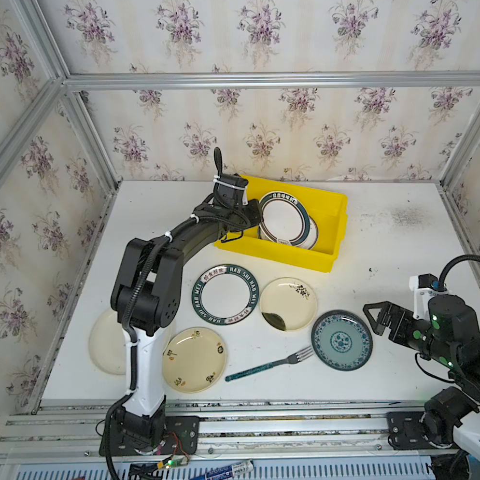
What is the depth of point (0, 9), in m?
0.763
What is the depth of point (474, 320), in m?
0.556
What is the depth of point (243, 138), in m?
1.176
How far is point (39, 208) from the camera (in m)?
0.909
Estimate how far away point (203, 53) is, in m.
0.983
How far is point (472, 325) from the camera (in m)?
0.555
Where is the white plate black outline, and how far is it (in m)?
(310, 241), 1.037 m
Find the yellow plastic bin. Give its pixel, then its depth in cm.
(330, 208), 111.6 cm
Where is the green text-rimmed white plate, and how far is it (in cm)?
(224, 294), 96.1 cm
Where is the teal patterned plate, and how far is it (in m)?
(341, 339), 0.877 m
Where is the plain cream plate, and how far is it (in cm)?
(108, 333), 88.2 cm
